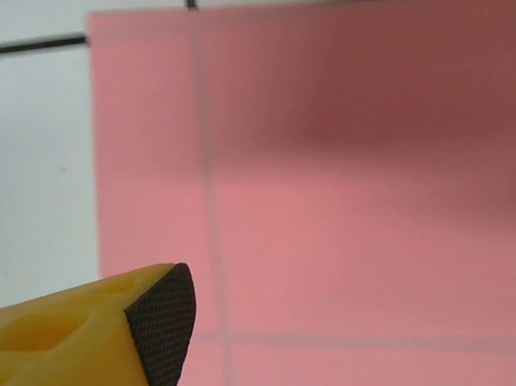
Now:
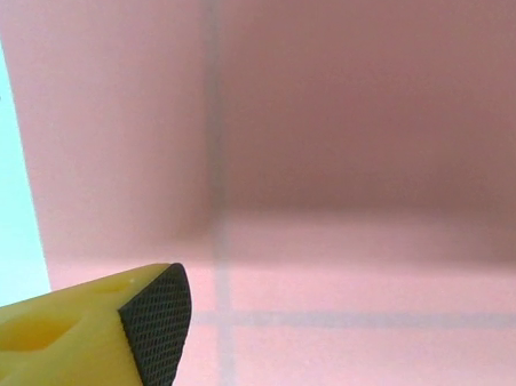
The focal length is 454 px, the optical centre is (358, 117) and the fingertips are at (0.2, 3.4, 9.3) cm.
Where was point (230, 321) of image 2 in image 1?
[233, 339]
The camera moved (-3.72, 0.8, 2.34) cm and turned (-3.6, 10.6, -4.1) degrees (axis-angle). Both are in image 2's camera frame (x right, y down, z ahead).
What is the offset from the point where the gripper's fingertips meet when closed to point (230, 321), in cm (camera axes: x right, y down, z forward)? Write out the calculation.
In image 1: (233, 339)
Lens distortion: small
With the camera's turn undone = (233, 339) rotated by (3.6, -10.6, 4.1) degrees = (126, 307)
Parallax in x = 126 − 230 = -104 px
Pixels from centre = 126 − 358 = -232 px
Depth = (focal length × move right − pixels from centre × move ahead) ÷ parallax = (454 × (-3.72) − (-232) × 2.34) ÷ (-104) = (-1688.88 − (-542.88)) ÷ (-104) = -1146 ÷ (-104) = 11.0 cm
Right of the camera = (x − centre x) × depth ÷ focal length = (230 − 358) × 11.0 ÷ 454 = -3.1 cm
Down from the camera = (y − centre y) × depth ÷ focal length = (321 − 117) × 11.0 ÷ 454 = 4.9 cm
From the fingertips = (right, down, depth) − fingertips = (-3.1, 4.9, 11.0) − (0.2, 3.4, 9.3) = (-3.3, 1.5, 1.7) cm
Is that point where the fingertips would close? no
